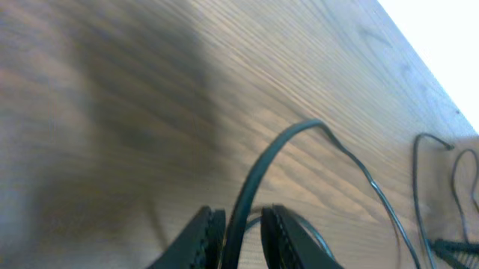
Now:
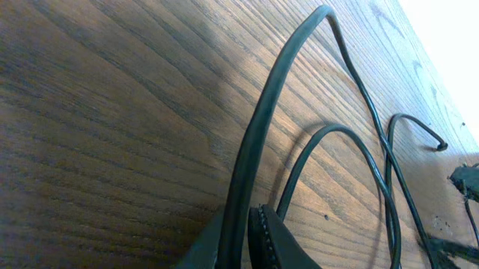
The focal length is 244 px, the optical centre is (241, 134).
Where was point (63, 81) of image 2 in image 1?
[168, 149]
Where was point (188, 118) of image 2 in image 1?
[227, 156]
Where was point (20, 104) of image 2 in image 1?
[154, 165]
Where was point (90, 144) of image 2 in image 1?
[183, 179]
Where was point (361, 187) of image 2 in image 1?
[346, 184]
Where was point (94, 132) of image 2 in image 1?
[184, 173]
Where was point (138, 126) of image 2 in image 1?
[203, 166]
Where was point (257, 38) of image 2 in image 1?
[265, 92]
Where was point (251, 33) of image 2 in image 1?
[261, 90]
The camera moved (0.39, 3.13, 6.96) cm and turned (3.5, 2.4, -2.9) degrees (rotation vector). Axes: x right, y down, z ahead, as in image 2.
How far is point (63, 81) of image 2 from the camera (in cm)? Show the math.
Match in image 1: (168, 149)
Lens distortion: small
Without the rotation = (168, 149) rotated by (-3.5, -2.4, 2.9) degrees = (155, 160)
Disparity in x = 155 - 63 = 92 px
Pixels from centre = 155 - 241 = -86 px
Depth = (focal length * move right - pixels from centre * move ahead) / disparity = (244 * 0.39 - (-86) * 6.96) / 92 = (95.16 - (-598.56)) / 92 = 693.72 / 92 = 7.5 cm
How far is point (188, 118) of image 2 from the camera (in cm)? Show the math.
Match in image 1: (227, 156)
Lens distortion: small
Without the rotation = (227, 156) rotated by (-3.5, -2.4, 2.9) degrees = (215, 170)
Disparity in y = 170 - 118 = 52 px
Pixels from centre = 170 - 134 = 36 px
Depth = (focal length * move down - pixels from centre * move ahead) / disparity = (244 * 3.13 - 36 * 6.96) / 52 = (763.72 - 250.56) / 52 = 513.16 / 52 = 9.9 cm
